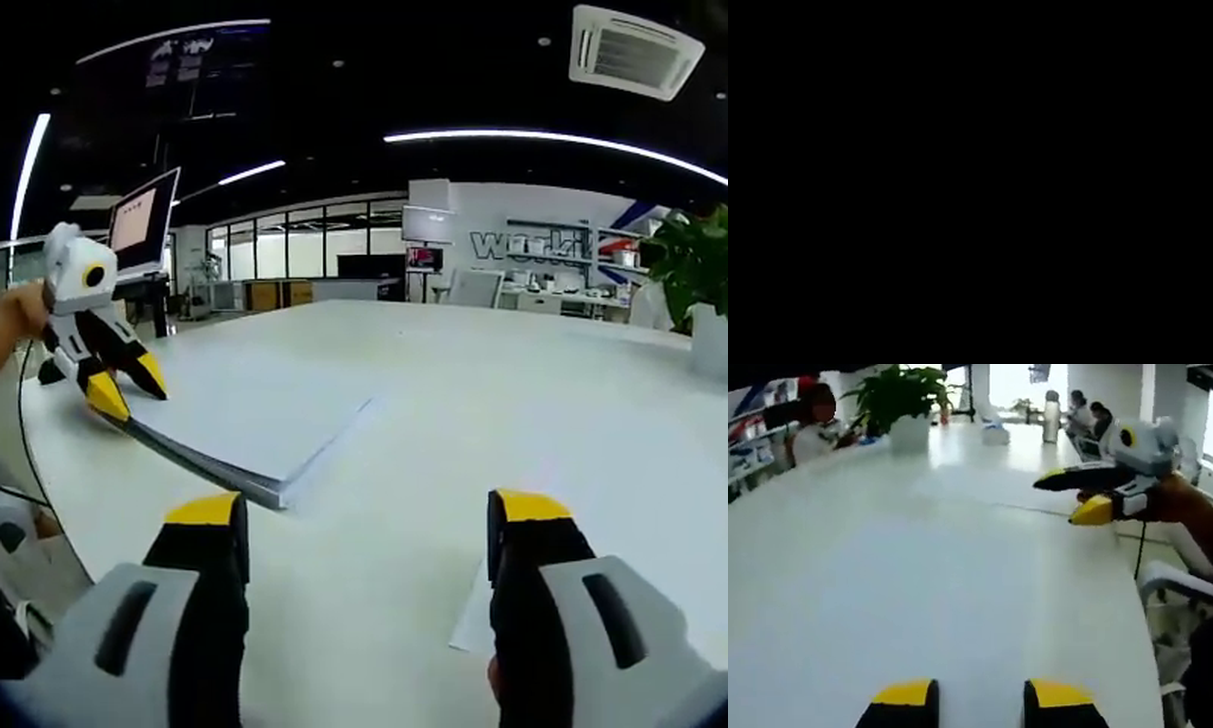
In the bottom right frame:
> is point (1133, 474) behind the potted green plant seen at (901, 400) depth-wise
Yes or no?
no
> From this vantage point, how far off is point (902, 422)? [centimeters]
70.9 cm
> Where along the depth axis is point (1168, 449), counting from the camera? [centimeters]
21.8 cm
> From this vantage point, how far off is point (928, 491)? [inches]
16.6 in
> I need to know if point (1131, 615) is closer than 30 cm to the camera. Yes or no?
yes
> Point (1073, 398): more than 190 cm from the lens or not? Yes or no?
yes
